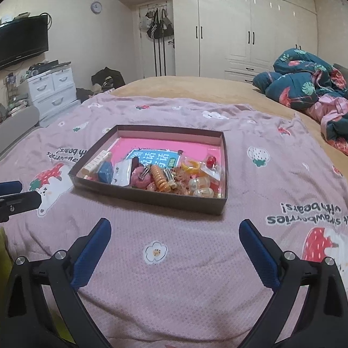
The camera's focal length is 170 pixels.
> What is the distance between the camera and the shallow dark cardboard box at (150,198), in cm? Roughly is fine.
The depth is 26 cm.
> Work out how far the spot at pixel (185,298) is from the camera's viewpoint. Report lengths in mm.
Depth: 152 mm.
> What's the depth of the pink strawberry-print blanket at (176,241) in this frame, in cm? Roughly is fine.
The camera is 22 cm from the pink strawberry-print blanket at (176,241).
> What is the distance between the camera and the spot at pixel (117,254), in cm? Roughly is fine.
It's about 20 cm away.
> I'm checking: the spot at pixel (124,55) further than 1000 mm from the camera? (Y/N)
Y
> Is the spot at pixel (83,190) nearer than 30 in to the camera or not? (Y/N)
Y
